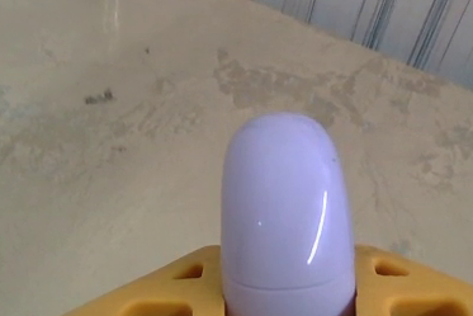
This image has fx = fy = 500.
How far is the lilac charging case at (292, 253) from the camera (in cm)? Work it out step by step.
Real span ~ 1.9 cm
Opposite edges: (220, 256), (353, 252)
Span in pixels = sqrt((353 - 220)**2 + (256 - 252)**2) = 133 px
Distance = focal length * real span / span in pixels = 500 * 1.9 / 133 = 7.1 cm
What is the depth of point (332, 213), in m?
0.071
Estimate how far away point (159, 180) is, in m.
0.418
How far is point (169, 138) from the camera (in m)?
0.461
